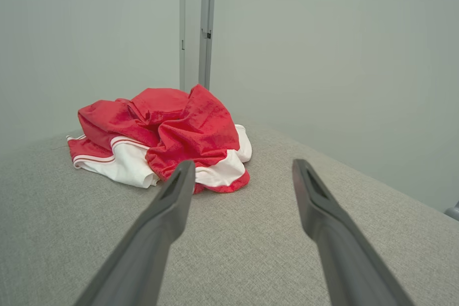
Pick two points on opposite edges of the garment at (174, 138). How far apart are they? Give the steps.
True size ~ 30.1 cm
Edges: (68, 140), (247, 138)
Size in pixels = sqrt((247 - 68)**2 + (140 - 138)**2) = 179 px
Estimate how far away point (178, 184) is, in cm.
9.1
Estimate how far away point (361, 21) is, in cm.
63.5
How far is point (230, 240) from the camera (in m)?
0.264
